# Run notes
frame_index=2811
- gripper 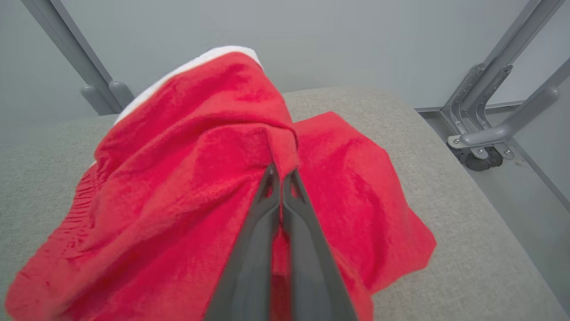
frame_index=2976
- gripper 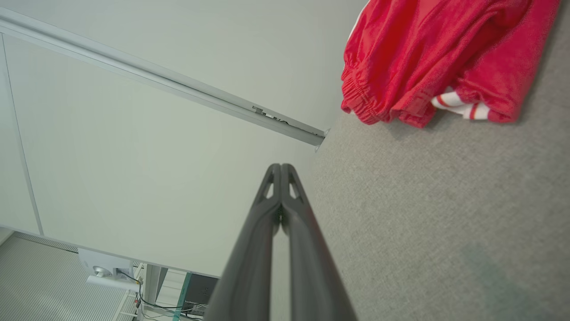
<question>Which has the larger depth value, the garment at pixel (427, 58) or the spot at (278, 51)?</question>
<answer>The spot at (278, 51).</answer>
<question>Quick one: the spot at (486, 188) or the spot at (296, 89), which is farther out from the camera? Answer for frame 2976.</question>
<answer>The spot at (296, 89).</answer>
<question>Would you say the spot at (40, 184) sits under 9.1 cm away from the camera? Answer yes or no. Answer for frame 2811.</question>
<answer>No.</answer>
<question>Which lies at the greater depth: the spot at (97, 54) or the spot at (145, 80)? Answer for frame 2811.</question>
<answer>The spot at (145, 80).</answer>
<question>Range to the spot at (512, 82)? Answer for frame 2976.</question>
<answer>12.6 cm.</answer>
